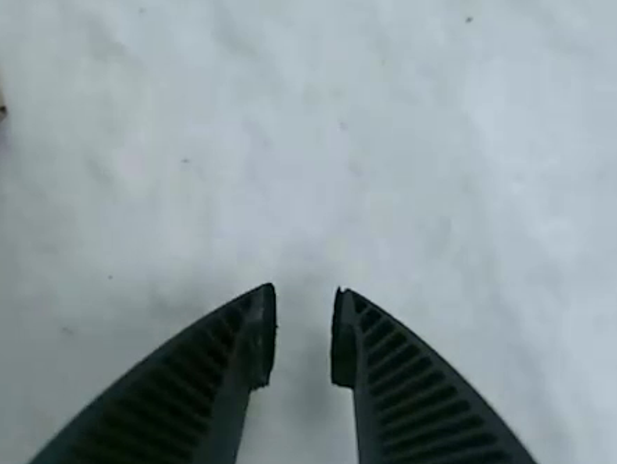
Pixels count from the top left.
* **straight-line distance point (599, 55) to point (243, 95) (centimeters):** 8.8
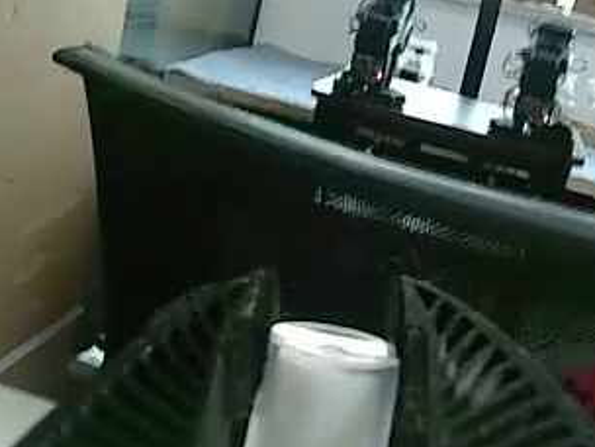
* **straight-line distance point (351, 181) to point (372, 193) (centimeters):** 1.4
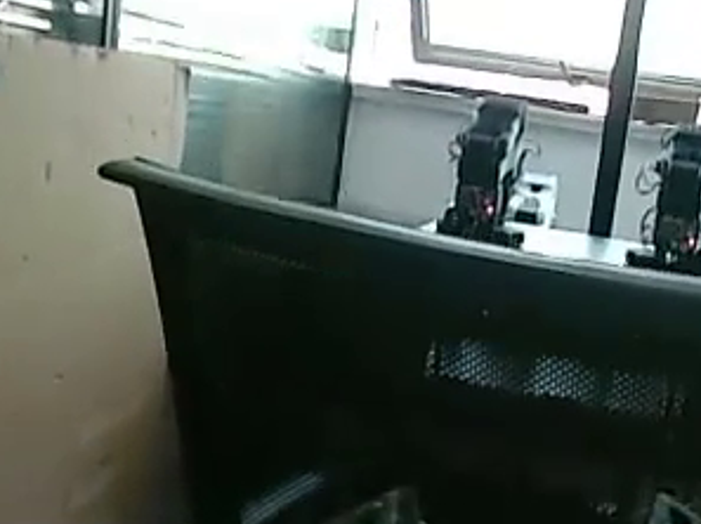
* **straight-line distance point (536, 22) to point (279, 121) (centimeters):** 72.8
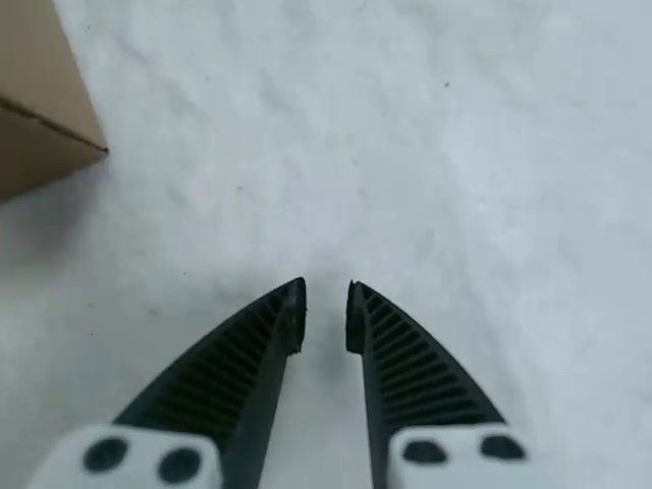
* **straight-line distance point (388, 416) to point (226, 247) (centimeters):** 11.9
